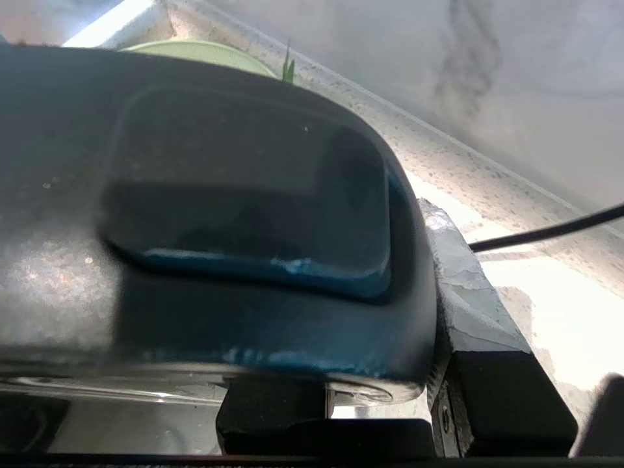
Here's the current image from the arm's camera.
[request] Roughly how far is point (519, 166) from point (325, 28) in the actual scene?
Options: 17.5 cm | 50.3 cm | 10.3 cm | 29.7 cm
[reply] 17.5 cm
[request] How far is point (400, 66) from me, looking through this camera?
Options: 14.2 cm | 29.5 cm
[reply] 29.5 cm
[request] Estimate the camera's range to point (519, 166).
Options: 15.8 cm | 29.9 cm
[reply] 29.9 cm
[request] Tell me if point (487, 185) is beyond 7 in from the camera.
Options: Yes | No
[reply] Yes
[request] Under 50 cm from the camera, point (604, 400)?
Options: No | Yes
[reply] Yes
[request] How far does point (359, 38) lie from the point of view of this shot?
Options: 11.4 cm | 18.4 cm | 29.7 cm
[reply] 29.7 cm
